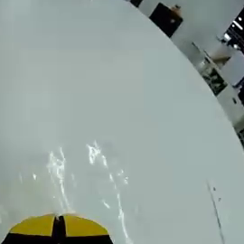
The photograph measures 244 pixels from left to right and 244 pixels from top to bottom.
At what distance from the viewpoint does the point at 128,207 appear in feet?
0.875

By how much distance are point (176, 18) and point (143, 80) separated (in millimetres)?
2063

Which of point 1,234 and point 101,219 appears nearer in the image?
point 1,234

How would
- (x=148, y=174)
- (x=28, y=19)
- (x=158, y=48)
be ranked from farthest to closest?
1. (x=158, y=48)
2. (x=28, y=19)
3. (x=148, y=174)

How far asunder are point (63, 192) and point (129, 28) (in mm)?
789

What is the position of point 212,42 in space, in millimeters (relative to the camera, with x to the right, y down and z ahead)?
(1257, -975, 2127)

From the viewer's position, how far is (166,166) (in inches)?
14.69

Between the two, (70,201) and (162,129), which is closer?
(70,201)

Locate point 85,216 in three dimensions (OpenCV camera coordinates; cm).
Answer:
(-3.9, 12.0, 21.9)

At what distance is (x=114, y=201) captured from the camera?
0.257m

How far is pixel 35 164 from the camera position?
0.712 ft

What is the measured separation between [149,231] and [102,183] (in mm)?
114

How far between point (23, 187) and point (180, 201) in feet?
0.951

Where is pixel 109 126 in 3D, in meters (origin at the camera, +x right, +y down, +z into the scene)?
(-0.022, 0.009, 0.338)

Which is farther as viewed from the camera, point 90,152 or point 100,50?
point 100,50

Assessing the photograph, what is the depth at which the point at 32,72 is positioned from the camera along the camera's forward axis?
0.304 m

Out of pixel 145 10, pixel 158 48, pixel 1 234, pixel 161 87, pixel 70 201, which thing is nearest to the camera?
pixel 1 234

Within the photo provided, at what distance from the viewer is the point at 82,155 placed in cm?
26.8

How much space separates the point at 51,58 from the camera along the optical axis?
0.356 meters

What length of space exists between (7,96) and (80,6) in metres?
0.617

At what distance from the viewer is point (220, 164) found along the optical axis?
1.807 feet

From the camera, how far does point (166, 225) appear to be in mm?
292

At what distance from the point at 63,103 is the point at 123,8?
1.040 m
